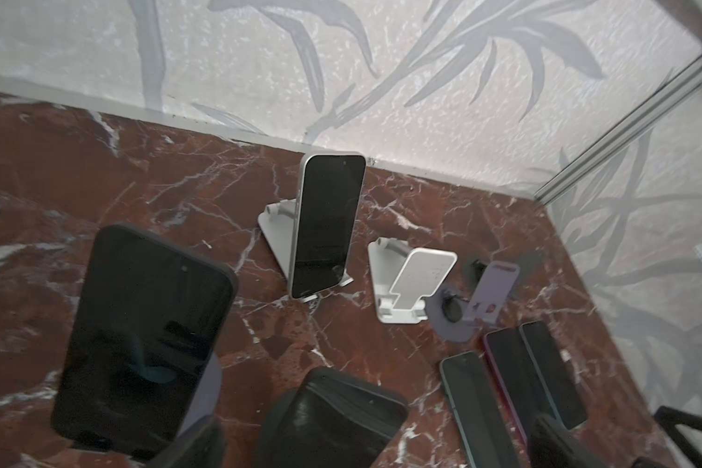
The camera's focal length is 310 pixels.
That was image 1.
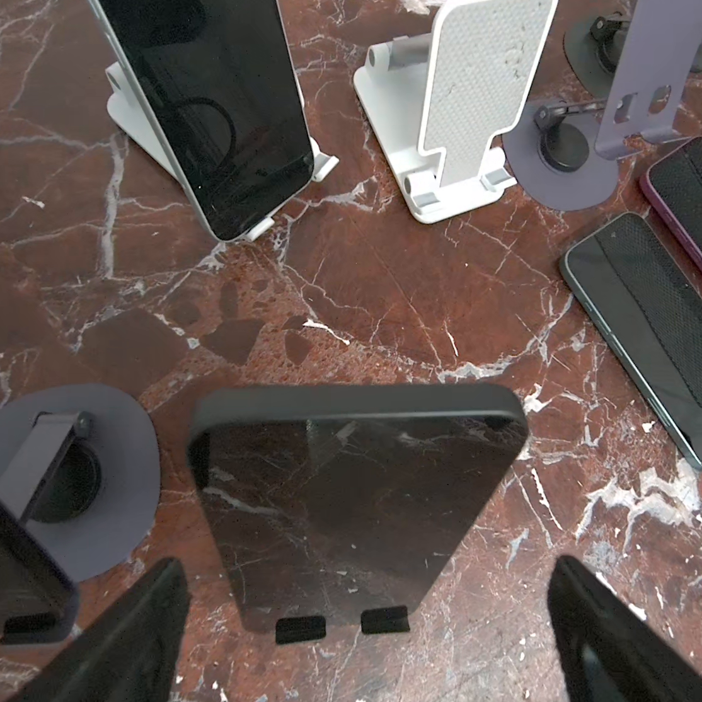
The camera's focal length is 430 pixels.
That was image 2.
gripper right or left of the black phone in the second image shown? Right
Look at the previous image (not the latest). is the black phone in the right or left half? Right
